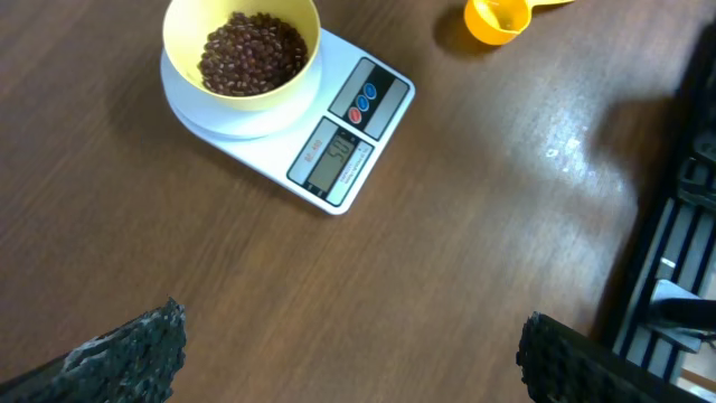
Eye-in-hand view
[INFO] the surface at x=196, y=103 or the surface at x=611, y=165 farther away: The surface at x=611, y=165
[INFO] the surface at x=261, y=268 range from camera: 324 millimetres
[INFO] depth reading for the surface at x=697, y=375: 317 millimetres
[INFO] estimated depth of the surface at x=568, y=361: 79 millimetres
